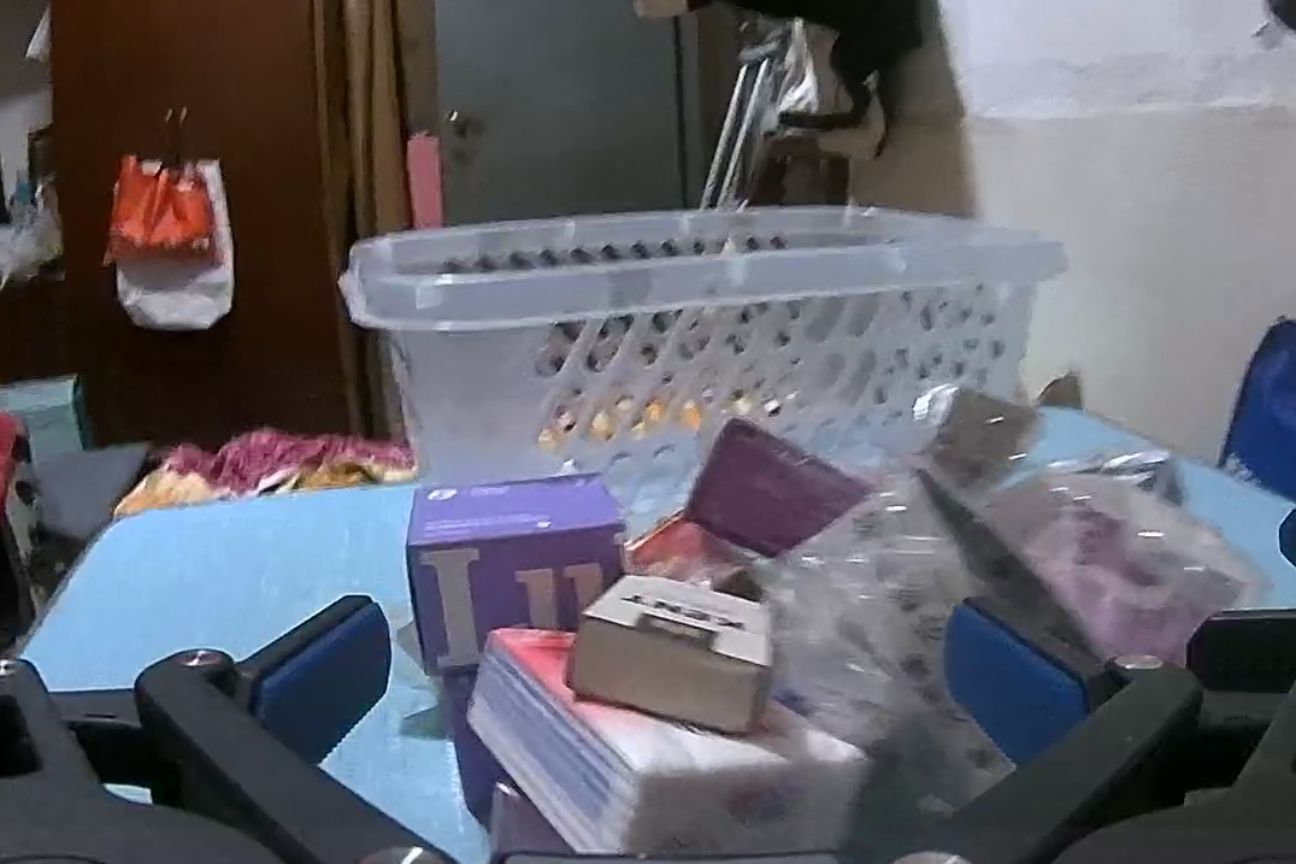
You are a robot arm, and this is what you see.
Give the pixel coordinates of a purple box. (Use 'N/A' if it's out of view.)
<511, 571>

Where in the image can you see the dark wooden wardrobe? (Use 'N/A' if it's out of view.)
<183, 29>

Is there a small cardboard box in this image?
yes

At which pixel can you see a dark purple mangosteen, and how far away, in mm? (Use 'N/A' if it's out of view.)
N/A

